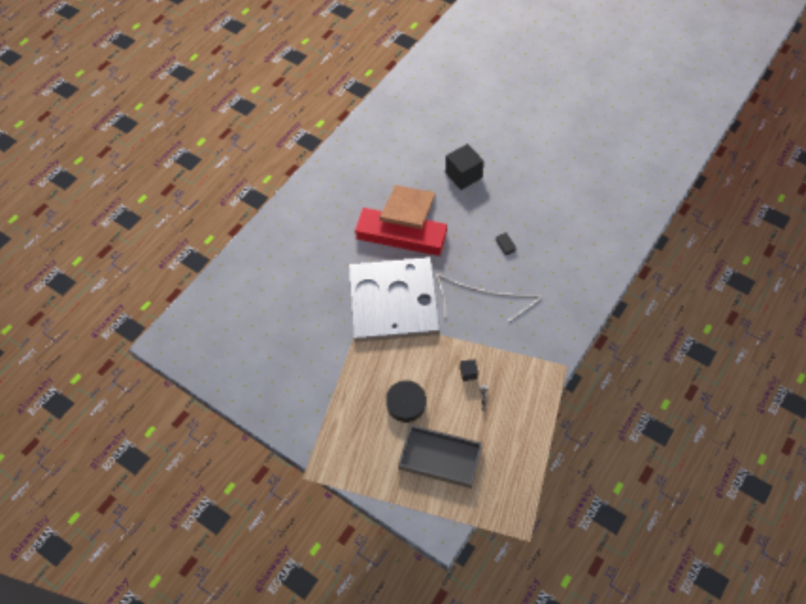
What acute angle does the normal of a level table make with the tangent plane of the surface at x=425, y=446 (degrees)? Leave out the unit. 89
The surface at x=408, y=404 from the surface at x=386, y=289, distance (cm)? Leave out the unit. 19.2
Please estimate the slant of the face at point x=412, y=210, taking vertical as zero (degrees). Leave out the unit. 70
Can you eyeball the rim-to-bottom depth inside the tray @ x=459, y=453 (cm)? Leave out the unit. 1.5
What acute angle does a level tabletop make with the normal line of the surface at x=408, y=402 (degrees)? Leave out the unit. 89
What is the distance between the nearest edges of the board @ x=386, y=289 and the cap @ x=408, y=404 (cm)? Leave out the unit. 7.7
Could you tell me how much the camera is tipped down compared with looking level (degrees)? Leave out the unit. 60
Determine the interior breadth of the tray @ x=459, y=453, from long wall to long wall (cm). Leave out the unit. 5.4
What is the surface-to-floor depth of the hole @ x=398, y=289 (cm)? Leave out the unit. 0.7
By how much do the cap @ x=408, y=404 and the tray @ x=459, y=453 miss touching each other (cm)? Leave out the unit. 1.0
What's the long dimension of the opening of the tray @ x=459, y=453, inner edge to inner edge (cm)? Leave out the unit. 9.6
